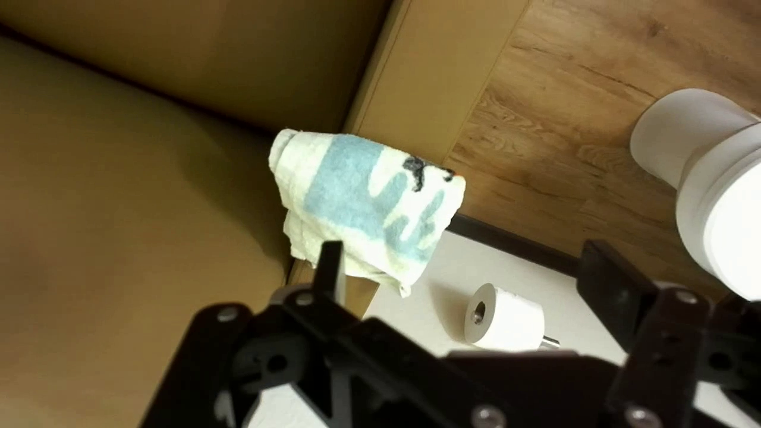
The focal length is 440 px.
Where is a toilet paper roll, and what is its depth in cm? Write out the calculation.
Position in the image: (505, 318)
Endpoints: (464, 314), (544, 321)
Size in pixels = sqrt((544 - 464)^2 + (321 - 314)^2) = 80 px
Actual size ≈ 16.0 cm
Depth = focal length * actual size / size in pixels = 440 * 16.0 / 80 = 88.0 cm
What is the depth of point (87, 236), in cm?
45.7
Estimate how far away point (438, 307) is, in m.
1.015
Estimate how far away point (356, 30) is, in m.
0.583
